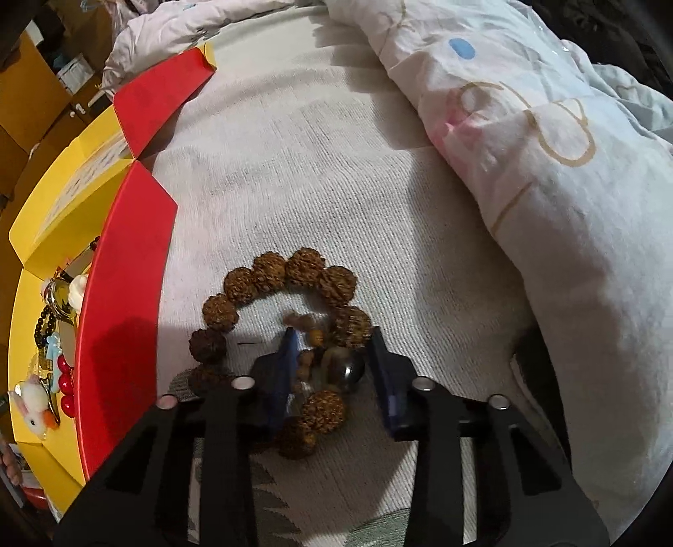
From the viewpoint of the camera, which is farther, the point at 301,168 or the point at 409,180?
the point at 301,168

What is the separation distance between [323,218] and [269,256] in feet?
0.114

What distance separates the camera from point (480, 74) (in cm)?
9.2

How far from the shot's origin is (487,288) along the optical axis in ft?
0.371

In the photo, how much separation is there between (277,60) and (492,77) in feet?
0.836

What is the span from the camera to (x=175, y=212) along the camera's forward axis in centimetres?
16.4

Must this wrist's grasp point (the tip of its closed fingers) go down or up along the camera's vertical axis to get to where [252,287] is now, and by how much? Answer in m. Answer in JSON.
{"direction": "up", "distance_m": 0.028}

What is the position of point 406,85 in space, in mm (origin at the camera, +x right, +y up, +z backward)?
(50, 126, -140)

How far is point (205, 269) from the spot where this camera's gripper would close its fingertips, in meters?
0.085

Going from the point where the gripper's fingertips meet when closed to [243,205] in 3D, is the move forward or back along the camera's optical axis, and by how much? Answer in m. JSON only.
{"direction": "forward", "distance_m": 0.023}

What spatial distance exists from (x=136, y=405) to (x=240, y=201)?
0.446 ft

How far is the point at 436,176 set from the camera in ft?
0.423

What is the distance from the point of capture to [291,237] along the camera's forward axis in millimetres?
137

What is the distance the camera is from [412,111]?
0.506 feet

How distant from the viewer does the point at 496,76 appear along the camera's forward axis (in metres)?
0.088

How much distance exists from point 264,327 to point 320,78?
213mm

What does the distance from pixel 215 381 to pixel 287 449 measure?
1.72 inches

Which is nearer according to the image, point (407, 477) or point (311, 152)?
point (407, 477)

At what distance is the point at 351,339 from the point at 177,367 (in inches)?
3.79

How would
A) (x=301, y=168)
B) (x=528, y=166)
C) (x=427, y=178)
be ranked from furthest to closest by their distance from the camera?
(x=301, y=168) > (x=427, y=178) > (x=528, y=166)

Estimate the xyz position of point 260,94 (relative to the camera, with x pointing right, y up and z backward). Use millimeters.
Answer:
(-66, 163, -195)

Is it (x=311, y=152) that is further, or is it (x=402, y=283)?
(x=311, y=152)

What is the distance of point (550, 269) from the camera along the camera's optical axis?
7.0 cm

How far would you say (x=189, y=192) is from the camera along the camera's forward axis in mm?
168

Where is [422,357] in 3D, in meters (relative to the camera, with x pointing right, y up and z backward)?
(0.041, -0.040, -0.109)

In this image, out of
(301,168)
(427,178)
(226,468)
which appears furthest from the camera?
(301,168)

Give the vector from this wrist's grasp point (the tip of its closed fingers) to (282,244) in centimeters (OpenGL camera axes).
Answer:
(-2.8, 5.0, -0.7)
